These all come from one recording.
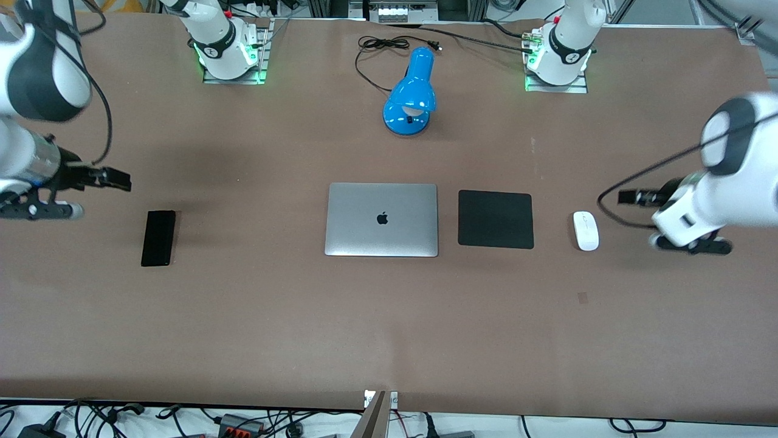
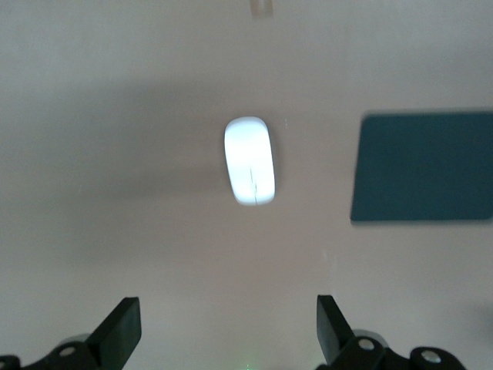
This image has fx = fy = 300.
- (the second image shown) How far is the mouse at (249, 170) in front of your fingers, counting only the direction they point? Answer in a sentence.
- The gripper's remaining advance to be level with the mouse at (249, 170) is 242 millimeters.
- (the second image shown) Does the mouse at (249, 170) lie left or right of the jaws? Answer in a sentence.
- To grasp the mouse at (249, 170), the jaws have to slide right.
